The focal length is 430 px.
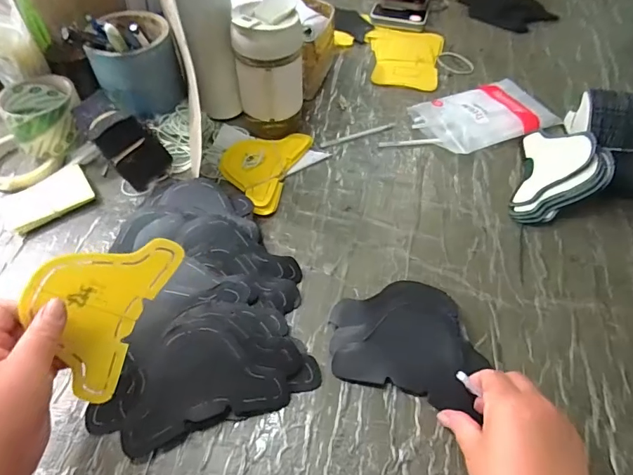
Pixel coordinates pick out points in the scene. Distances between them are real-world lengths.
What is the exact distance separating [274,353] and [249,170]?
242 mm

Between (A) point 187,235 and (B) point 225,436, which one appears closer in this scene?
(B) point 225,436

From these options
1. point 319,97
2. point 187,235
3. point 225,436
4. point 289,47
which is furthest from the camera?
point 319,97

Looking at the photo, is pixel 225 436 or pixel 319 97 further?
pixel 319 97

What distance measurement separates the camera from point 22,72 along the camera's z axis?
52.1cm

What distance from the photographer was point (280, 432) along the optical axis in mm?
361

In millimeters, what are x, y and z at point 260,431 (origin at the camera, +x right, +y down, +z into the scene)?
(-47, 162, 362)

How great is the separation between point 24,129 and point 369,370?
18.58 inches

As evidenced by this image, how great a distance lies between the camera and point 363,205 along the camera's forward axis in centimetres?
51.1

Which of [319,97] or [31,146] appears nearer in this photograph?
[31,146]

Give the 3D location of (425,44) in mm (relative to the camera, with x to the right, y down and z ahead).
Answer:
(176, -312, 700)

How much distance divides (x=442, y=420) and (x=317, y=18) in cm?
50.3

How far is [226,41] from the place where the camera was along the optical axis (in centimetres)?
51.4

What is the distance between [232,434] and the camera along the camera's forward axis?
361mm

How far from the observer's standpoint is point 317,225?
1.618 feet

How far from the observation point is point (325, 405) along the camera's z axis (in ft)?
1.23

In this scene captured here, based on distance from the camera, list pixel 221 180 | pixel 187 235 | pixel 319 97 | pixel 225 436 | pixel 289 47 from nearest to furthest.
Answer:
1. pixel 225 436
2. pixel 187 235
3. pixel 289 47
4. pixel 221 180
5. pixel 319 97

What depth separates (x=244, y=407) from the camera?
14.34 inches

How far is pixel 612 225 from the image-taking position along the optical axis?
0.49 m

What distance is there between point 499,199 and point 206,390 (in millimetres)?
388

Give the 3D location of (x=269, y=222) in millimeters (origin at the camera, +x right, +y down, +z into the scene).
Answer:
(-54, -17, 498)

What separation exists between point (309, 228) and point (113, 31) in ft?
1.00

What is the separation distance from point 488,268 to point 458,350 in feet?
0.38
